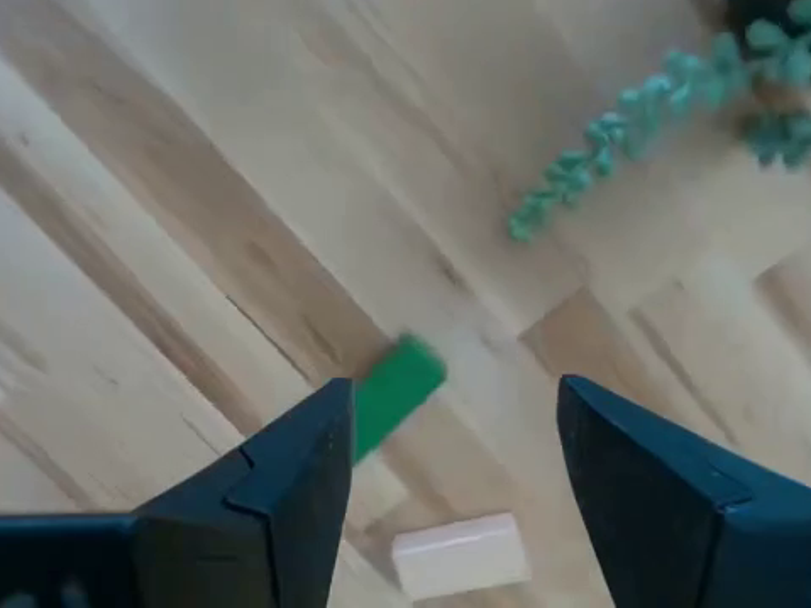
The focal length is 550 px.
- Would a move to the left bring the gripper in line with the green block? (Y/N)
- Y
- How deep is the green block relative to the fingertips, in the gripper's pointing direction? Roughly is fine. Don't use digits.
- One hundred twenty-one millimetres
